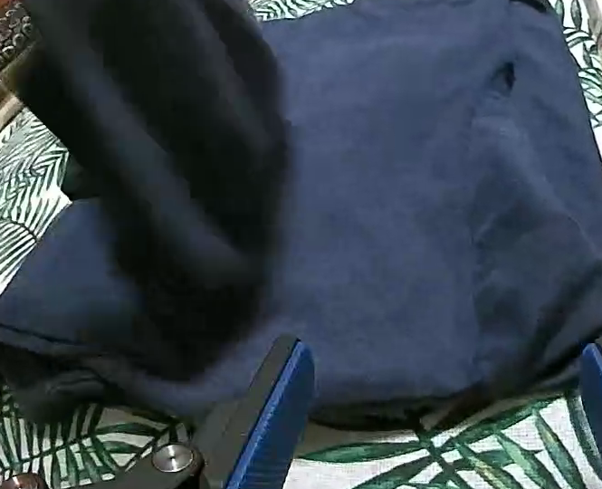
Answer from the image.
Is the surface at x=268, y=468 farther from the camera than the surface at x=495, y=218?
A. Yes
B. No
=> B. No
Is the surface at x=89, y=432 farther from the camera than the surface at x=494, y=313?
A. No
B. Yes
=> B. Yes
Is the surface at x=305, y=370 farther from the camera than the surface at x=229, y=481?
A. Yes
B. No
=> A. Yes
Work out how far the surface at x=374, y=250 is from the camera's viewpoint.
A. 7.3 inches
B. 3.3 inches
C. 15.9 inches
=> A. 7.3 inches
